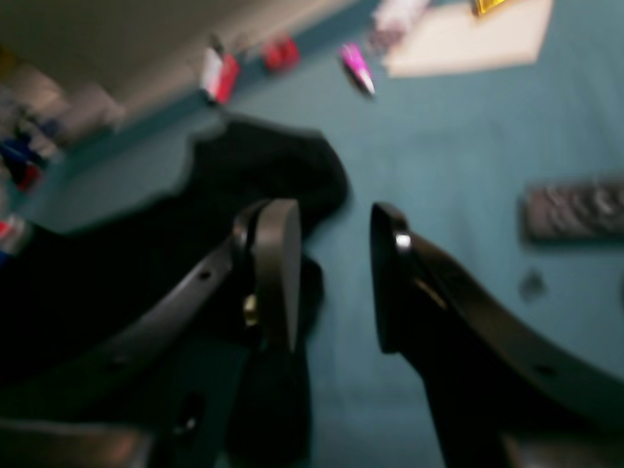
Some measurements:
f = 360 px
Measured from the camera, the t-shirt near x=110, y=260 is 17.9 inches away.
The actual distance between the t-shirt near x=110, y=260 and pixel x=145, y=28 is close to 16.5 inches.
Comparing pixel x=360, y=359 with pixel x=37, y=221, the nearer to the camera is pixel x=360, y=359.
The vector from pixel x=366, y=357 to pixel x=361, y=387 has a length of 0.8 inches.
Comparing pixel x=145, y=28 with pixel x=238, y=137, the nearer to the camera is pixel x=238, y=137.
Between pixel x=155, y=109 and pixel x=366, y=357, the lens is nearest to pixel x=366, y=357.
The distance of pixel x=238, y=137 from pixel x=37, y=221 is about 17.6 inches.
